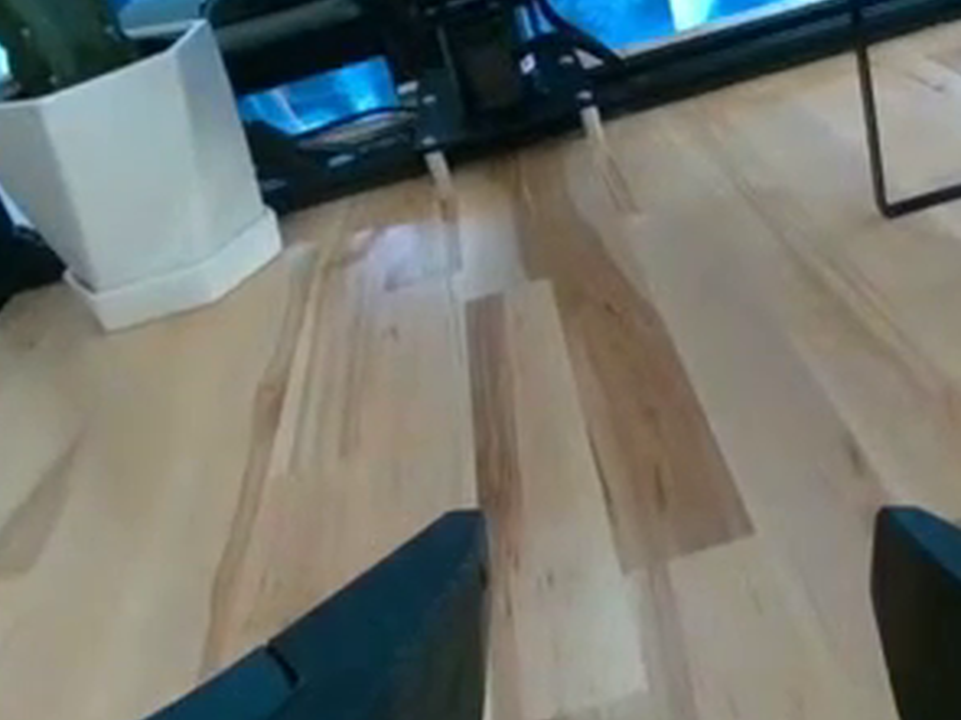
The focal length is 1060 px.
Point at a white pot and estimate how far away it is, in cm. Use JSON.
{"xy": [115, 158], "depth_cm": 56.1}
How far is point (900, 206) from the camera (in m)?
0.50
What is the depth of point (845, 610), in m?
0.30
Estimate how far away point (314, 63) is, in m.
1.07
